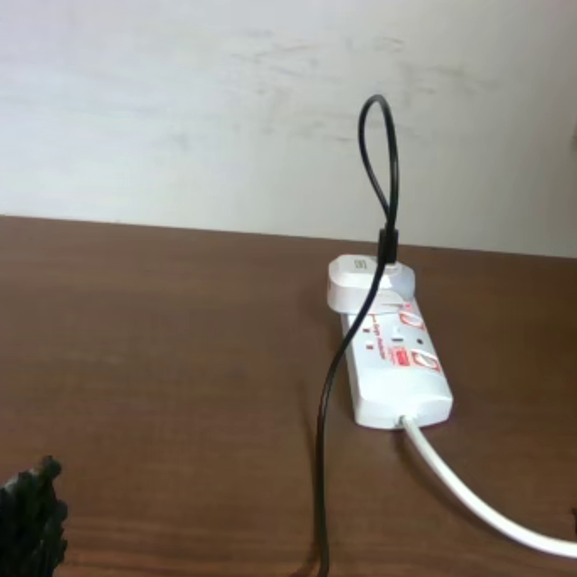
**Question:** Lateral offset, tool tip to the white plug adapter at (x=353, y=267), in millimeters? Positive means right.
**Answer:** 21

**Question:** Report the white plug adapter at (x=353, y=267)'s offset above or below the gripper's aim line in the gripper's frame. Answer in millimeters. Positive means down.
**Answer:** 83

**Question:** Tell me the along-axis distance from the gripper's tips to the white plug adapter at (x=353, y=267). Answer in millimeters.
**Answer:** 334

